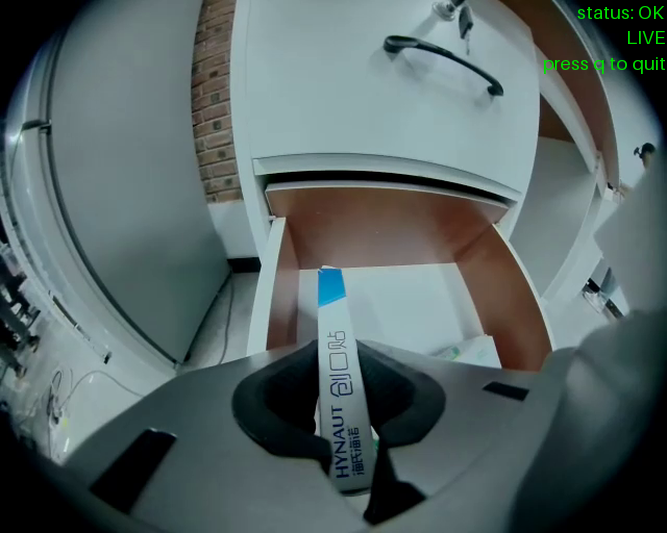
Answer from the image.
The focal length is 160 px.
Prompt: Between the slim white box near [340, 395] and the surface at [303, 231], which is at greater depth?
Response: The surface at [303, 231].

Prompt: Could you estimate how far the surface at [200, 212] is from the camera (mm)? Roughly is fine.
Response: Around 526 mm.

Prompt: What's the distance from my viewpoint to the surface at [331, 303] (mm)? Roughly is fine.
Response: Around 112 mm.

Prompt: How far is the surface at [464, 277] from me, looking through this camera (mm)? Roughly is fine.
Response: Around 235 mm.

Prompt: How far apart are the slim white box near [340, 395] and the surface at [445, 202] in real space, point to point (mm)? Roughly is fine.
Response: Around 198 mm.

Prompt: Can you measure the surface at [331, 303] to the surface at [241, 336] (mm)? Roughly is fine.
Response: Around 591 mm.

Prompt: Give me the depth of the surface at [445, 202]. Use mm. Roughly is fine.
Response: Around 145 mm.

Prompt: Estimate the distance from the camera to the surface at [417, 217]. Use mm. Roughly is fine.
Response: Around 167 mm.

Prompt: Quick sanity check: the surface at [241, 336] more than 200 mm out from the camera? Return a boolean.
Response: True

